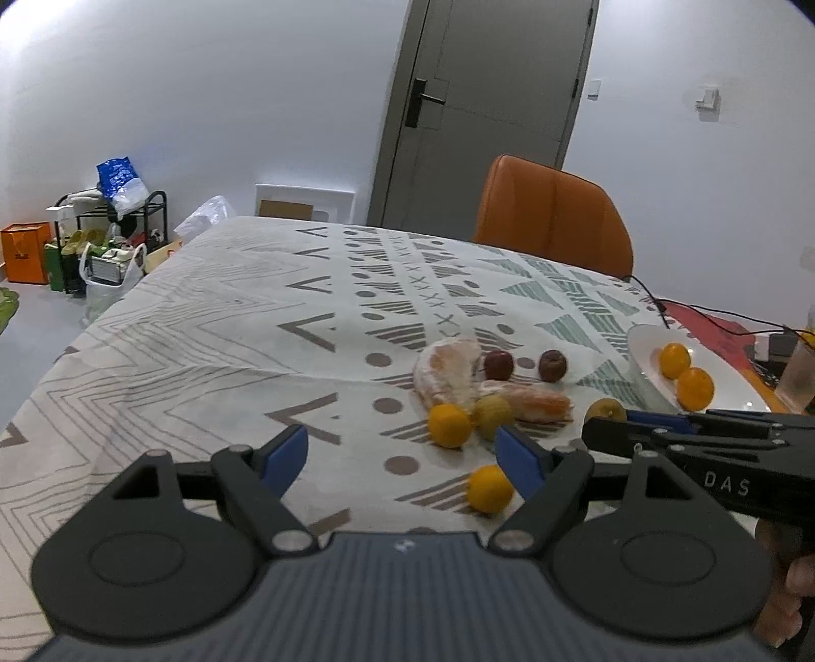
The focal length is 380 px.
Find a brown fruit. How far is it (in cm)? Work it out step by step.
Position in the image: (553, 366)
Endpoints: (547, 350), (557, 381)
Span in the image = √((557 − 547)² + (381 − 350)²) = 33 px
Physical span ≈ 2.6 cm
Distance from the camera = focal length × physical span ÷ span in the image = 380 × 2.6 ÷ 33 = 29.9 cm
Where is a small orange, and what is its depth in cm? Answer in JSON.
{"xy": [490, 490], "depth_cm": 17.2}
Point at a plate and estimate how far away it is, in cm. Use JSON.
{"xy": [646, 338], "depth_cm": 34.2}
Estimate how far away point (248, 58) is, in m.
1.214
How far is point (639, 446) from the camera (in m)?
0.149
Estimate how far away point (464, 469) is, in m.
0.202
